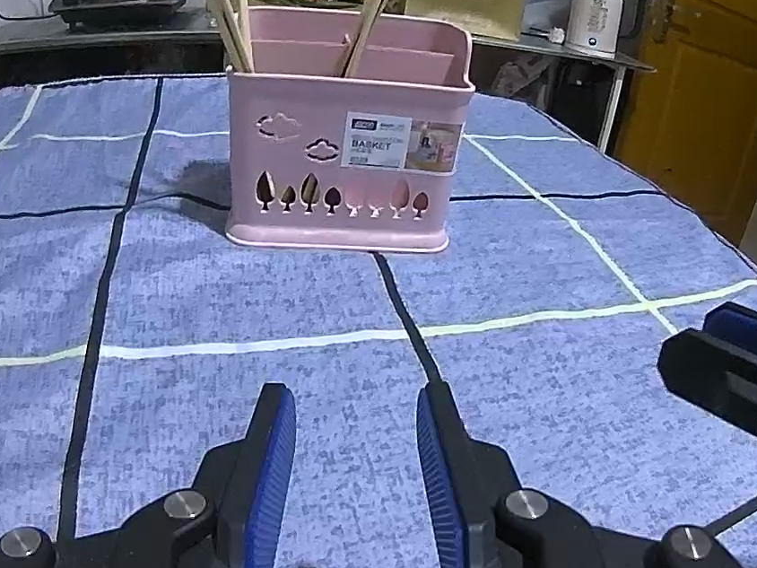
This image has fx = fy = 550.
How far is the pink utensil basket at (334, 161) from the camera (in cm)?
32.6
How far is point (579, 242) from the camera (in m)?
0.388
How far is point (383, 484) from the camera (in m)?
0.203
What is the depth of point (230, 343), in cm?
26.4
